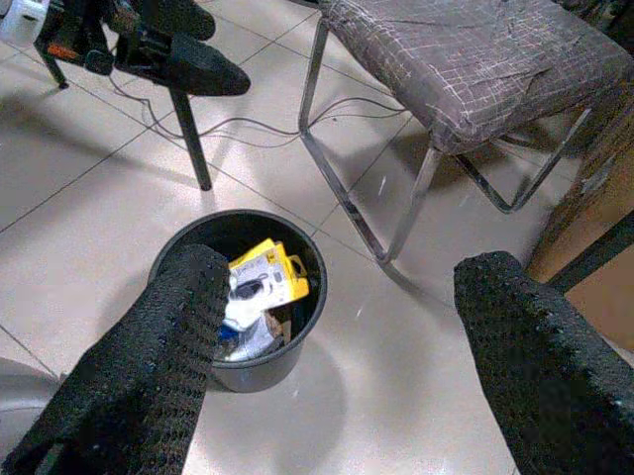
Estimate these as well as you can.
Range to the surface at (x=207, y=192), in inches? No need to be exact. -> 36 in.
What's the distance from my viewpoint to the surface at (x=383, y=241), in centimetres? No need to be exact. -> 89 cm.
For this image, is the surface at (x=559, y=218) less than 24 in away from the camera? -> No.
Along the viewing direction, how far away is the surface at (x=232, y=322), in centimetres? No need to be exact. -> 59 cm.
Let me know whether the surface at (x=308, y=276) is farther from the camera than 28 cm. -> Yes.
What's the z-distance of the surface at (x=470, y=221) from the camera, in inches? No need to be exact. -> 37 in.
